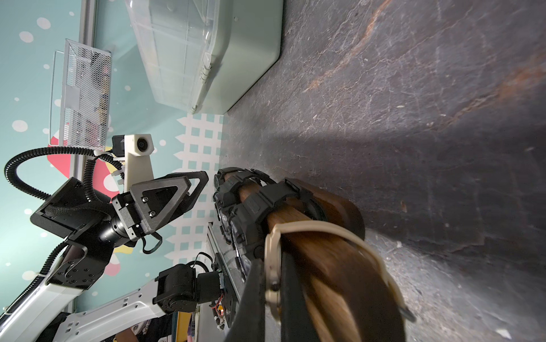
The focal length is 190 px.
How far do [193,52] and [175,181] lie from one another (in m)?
0.19

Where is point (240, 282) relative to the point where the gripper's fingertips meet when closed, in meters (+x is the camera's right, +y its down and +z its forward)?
(-0.061, 0.183, 0.317)

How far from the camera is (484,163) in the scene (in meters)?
0.10

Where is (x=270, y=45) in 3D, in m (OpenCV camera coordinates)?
(0.002, -0.176, 0.300)

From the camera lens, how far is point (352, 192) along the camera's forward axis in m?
0.17

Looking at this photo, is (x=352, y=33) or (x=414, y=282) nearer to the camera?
(x=414, y=282)

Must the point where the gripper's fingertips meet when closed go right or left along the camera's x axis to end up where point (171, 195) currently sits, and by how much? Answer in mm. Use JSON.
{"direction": "left", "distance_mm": 148}

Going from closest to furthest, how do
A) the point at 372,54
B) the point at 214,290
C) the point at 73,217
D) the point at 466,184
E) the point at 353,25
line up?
the point at 466,184 → the point at 372,54 → the point at 353,25 → the point at 73,217 → the point at 214,290

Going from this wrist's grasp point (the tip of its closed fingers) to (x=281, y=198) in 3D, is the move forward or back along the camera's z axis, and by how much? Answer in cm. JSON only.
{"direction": "forward", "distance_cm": 4.0}

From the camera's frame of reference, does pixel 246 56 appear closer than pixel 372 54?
No

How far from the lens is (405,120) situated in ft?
0.45

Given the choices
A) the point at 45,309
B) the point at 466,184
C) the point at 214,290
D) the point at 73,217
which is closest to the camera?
the point at 466,184

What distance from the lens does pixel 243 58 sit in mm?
306

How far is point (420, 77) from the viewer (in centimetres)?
13.2

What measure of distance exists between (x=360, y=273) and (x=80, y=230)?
1.311 feet

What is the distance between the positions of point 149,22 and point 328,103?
10.00 inches

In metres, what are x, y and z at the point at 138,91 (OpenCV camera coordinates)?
(-0.441, -0.233, 0.647)

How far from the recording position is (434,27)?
12.7 cm

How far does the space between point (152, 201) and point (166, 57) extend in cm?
22.5

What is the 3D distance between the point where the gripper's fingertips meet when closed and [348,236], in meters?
0.04

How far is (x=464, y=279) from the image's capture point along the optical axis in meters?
0.10

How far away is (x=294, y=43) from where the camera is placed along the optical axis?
0.28 meters

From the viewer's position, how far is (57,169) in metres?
0.58

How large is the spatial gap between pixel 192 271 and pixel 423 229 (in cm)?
49.7

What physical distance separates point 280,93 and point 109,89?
0.49m

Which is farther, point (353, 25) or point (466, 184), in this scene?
point (353, 25)

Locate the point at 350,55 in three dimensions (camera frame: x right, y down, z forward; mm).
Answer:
(81, -102, 189)
